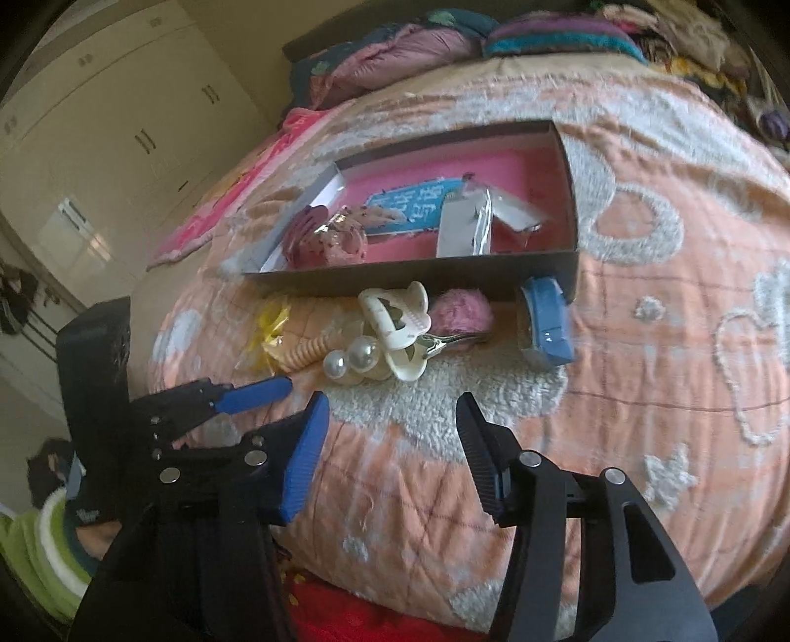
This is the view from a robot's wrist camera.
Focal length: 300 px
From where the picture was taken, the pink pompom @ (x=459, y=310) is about 0.17 m away.
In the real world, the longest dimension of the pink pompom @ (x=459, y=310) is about 0.04 m.
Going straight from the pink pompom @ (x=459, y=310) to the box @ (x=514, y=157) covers 0.22 m.
